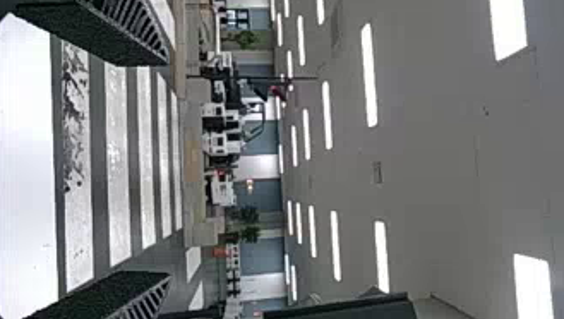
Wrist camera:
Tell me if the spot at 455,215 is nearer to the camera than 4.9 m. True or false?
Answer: true
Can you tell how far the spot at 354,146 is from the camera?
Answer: Looks like 5.39 m.
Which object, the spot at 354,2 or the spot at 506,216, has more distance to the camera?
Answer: The spot at 354,2 is further away.
